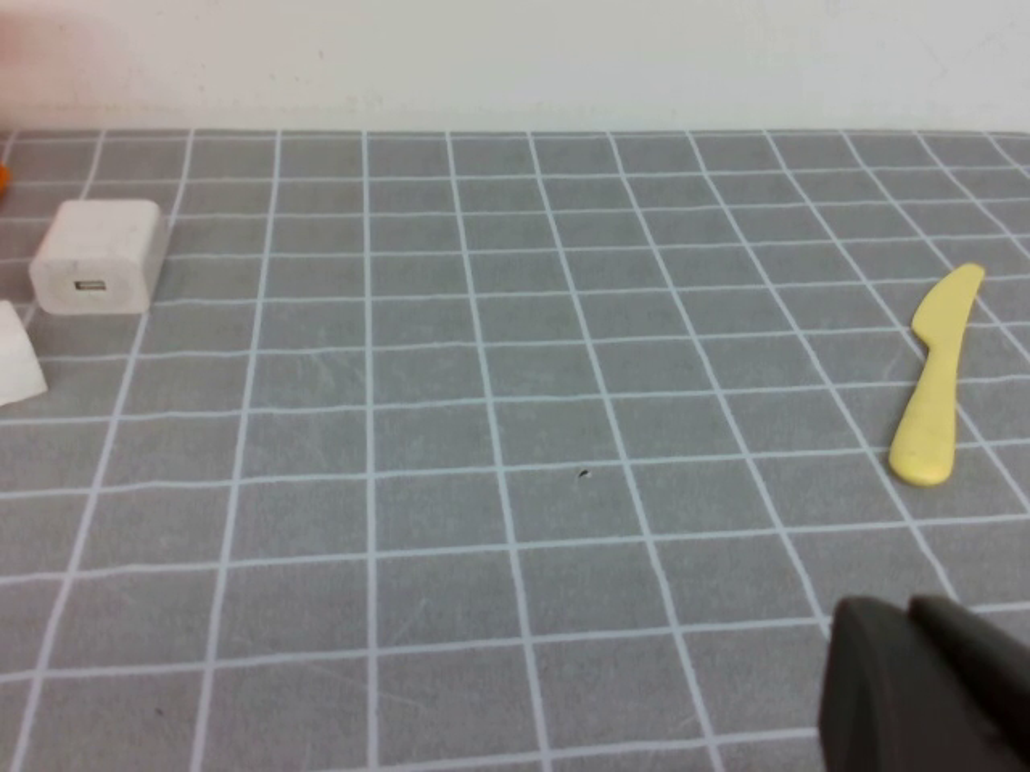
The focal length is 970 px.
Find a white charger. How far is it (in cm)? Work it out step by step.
Pixel: (98, 261)
Endpoints: (34, 257), (163, 257)
Apparent size = 163 - 34 = 129 px
Physical size ~ 5.5 cm
Distance from the camera = focal length * physical size / apparent size = 970 * 5.5 / 129 = 41.4 cm
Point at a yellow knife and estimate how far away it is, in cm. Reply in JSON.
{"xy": [921, 457], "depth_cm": 39.6}
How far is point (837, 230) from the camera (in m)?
0.542
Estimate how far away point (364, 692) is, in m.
0.302
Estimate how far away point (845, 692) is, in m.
0.109
